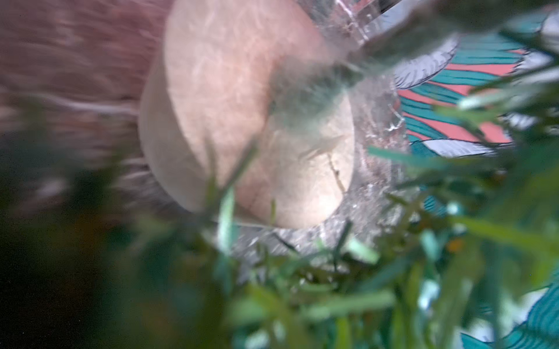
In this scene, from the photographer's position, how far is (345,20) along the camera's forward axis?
11.62 inches

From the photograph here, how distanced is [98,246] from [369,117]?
32.1 cm

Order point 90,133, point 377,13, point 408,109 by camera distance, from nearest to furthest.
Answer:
point 90,133, point 377,13, point 408,109

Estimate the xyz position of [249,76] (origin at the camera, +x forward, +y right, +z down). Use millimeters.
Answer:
(61, -8, -27)

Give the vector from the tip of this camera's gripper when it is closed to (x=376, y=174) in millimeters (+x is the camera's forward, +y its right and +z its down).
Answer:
(179, 142, -44)

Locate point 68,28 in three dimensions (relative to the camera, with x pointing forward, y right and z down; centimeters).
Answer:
(7.3, -7.7, -5.0)

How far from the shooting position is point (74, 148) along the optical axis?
69mm

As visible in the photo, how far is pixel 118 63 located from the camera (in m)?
0.082

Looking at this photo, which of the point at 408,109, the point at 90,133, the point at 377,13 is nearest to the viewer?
the point at 90,133

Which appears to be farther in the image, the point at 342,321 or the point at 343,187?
the point at 343,187

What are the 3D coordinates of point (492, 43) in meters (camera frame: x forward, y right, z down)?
(0.417, 0.466, -0.252)

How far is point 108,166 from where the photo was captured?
74 mm

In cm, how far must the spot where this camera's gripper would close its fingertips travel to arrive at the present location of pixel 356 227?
14.1

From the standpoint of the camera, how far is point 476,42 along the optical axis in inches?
17.06

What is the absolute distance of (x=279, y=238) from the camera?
0.124m

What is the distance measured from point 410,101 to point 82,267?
2.159 feet

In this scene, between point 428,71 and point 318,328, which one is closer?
point 318,328

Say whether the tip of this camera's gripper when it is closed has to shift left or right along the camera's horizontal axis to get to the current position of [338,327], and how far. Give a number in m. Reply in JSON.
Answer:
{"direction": "right", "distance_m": 0.016}

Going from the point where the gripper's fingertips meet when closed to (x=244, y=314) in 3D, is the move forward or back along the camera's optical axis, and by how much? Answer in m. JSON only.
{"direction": "back", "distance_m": 0.043}

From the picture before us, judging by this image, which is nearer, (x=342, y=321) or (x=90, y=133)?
(x=342, y=321)

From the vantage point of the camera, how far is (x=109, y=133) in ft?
0.250

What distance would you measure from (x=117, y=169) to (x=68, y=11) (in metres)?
0.059

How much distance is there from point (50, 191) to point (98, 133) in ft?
0.075

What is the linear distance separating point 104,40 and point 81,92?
2.4 centimetres

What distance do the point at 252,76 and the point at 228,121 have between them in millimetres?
17

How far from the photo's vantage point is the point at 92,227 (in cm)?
6.8

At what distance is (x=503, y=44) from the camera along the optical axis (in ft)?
1.335
